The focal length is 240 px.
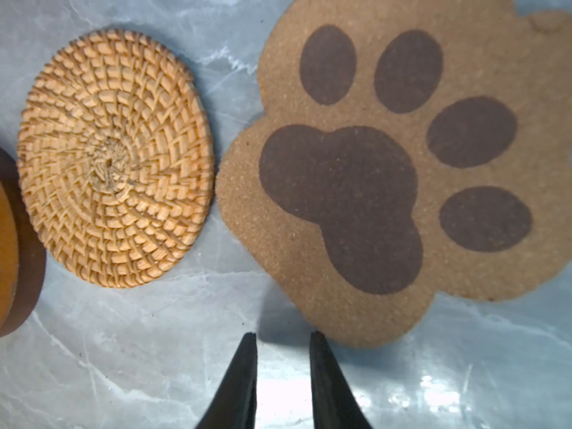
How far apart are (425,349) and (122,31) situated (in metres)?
0.17

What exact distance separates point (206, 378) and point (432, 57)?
149 millimetres

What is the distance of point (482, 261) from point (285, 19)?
4.12 inches

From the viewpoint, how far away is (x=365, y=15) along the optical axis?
0.262ft

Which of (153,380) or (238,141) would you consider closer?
(238,141)

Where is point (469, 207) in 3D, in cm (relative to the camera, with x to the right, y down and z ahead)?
(6.0, -0.2, 7.8)

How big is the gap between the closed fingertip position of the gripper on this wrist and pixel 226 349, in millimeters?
30

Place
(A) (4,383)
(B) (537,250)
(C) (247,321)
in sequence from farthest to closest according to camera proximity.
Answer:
(A) (4,383) → (C) (247,321) → (B) (537,250)

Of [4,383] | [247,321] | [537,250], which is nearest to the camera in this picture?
[537,250]

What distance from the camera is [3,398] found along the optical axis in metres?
0.15

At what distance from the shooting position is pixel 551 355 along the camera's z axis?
0.265 ft

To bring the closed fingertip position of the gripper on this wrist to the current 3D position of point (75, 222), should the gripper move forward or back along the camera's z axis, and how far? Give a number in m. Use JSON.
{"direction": "forward", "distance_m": 0.020}

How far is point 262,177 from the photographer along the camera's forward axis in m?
0.09

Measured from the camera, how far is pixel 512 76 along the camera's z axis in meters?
0.07

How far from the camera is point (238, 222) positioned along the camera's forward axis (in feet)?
0.32

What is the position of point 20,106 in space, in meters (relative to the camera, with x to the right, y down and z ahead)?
(-0.140, -0.053, 0.126)

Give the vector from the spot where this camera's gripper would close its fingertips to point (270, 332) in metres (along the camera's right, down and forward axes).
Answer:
(-0.006, -0.001, 0.008)

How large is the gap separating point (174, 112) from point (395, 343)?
0.401 feet

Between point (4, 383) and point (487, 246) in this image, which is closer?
point (487, 246)

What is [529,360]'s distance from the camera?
8.2 cm

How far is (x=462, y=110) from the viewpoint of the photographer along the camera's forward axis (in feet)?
0.25

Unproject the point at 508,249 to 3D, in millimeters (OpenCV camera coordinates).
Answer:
(71, 10, 77)

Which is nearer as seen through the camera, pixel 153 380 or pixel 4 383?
pixel 153 380

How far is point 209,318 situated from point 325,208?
0.07m

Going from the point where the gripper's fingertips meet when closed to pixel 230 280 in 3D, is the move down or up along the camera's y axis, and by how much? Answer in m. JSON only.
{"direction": "up", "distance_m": 0.021}

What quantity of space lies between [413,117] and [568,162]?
4.6 centimetres

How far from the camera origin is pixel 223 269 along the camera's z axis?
4.18 inches
